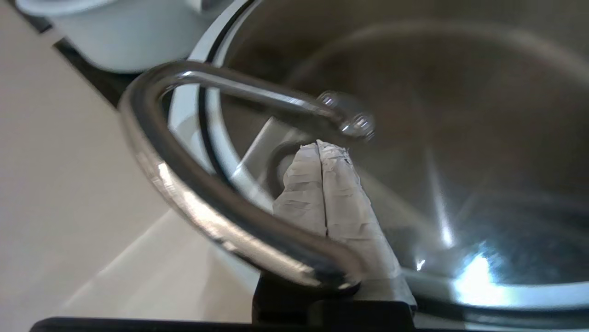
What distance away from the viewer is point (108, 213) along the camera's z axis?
0.314 meters

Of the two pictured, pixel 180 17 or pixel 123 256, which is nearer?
pixel 123 256

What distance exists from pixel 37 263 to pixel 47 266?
15 millimetres

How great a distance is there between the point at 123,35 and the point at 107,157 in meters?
0.157

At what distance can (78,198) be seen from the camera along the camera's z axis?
33.5cm

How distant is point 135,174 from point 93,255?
9.3 centimetres

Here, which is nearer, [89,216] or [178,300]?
[178,300]

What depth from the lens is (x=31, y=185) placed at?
0.366 m

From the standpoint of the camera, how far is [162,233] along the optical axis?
28.6 cm

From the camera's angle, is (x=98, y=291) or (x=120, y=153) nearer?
(x=98, y=291)

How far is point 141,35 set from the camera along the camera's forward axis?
1.239ft

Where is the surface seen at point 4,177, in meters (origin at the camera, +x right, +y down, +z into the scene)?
(-0.383, 0.014, 0.385)

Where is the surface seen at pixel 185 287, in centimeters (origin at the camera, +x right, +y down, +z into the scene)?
(-9.6, 10.4, 25.4)

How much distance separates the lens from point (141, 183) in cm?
32.7

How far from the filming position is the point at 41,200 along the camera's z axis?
347mm

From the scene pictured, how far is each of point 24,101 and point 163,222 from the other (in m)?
0.399

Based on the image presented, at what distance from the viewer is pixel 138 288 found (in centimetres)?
26.2

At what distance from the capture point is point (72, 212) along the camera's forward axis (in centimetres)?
32.5

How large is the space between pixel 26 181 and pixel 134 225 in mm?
196

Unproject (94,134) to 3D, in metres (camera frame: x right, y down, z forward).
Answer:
(-0.270, -0.044, 0.392)
